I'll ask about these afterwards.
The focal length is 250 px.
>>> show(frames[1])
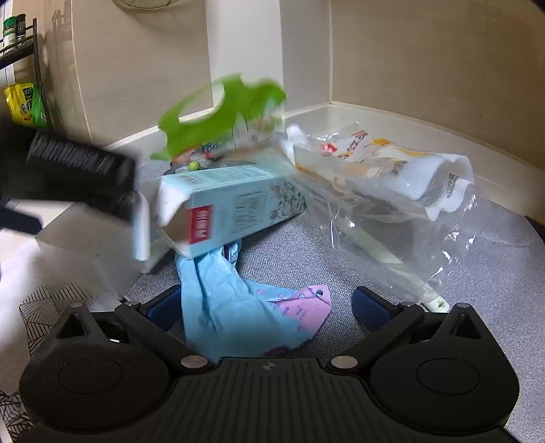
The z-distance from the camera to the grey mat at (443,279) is 15.0 cm.
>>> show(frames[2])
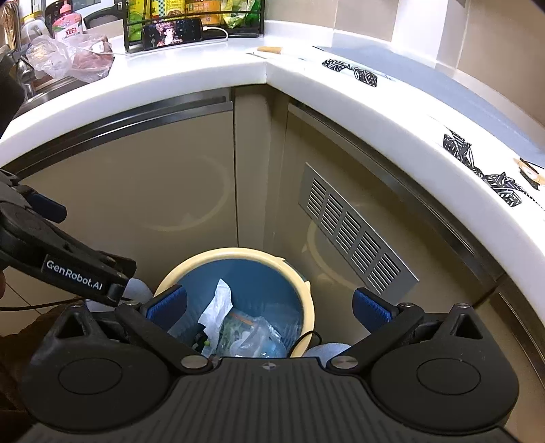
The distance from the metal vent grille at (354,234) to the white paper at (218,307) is 37.3 cm.
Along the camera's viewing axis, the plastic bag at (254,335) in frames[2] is 57.5 cm out.
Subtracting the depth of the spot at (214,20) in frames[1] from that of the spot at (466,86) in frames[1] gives -5.2 cm.
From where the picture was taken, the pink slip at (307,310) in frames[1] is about 14.6 cm away.
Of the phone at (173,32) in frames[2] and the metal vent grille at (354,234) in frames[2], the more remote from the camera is the phone.
